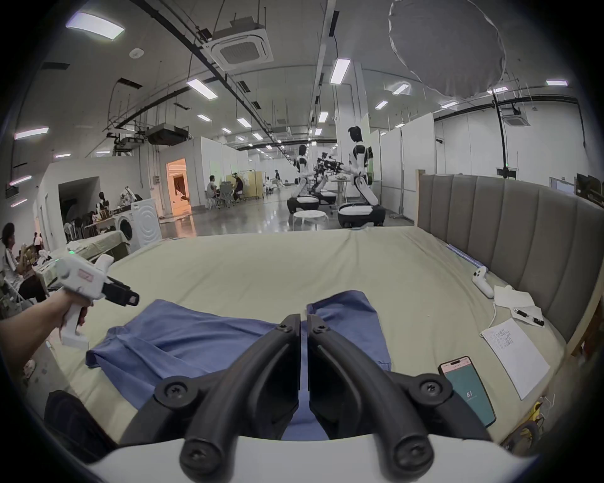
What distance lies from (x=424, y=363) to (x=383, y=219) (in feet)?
8.261

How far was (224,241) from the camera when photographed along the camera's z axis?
3.231 feet

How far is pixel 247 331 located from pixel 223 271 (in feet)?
1.113

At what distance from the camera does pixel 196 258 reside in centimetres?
76.4

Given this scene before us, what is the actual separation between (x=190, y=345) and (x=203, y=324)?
0.232 feet

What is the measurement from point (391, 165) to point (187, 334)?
411.1 centimetres

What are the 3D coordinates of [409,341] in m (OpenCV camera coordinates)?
(0.217, 0.201, 0.283)

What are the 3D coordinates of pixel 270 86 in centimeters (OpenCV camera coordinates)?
(-129.7, -638.8, 550.9)

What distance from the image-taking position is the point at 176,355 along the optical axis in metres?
0.258

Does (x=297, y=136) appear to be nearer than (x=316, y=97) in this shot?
No

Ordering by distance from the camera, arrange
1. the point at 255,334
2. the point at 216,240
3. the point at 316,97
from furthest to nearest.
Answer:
the point at 316,97
the point at 216,240
the point at 255,334

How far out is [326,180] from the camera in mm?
4937

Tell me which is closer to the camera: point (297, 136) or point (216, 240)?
point (216, 240)

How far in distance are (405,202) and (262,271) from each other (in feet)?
10.825

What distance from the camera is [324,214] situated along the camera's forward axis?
5.339 ft

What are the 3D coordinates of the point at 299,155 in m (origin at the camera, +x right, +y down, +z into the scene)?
(-0.042, -1.924, 3.722)

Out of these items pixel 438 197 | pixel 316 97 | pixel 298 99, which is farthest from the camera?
pixel 298 99

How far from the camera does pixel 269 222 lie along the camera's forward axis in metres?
3.657

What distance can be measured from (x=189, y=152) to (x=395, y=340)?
837.5 centimetres

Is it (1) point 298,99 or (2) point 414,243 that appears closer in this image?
(2) point 414,243

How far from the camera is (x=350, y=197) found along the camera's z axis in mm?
5609

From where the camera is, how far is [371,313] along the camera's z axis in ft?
1.236

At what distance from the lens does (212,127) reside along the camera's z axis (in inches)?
264.14
